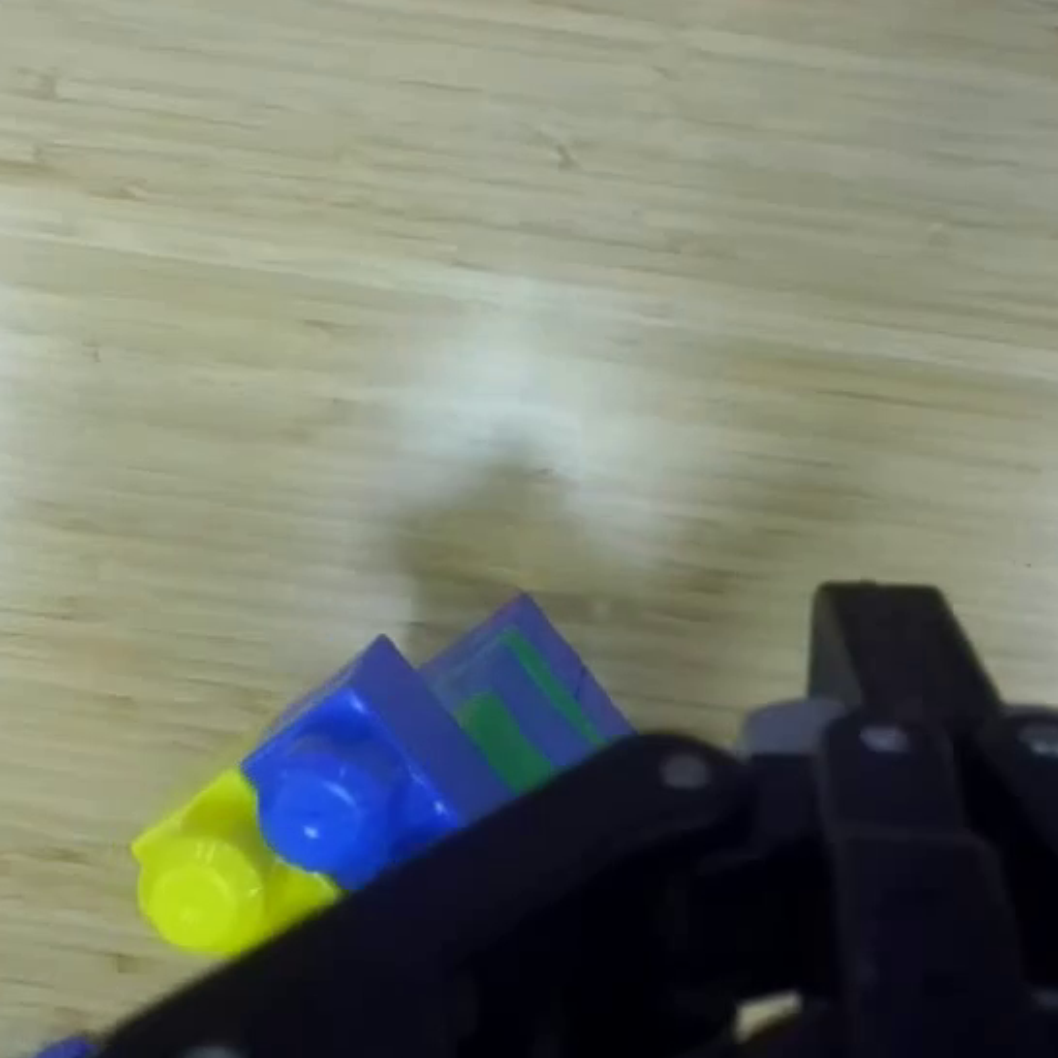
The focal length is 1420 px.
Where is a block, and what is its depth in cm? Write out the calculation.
Position in the image: (225, 892)
Endpoints: (154, 927), (267, 844)
Size in pixels = √((267 - 154)² + (927 - 844)²) = 140 px
Real size ≈ 2.8 cm
Distance = focal length × real size / size in pixels = 1420 × 2.8 / 140 = 28.4 cm
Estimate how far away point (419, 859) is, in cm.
10.7
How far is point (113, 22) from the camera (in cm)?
43.2
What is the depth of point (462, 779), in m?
0.29
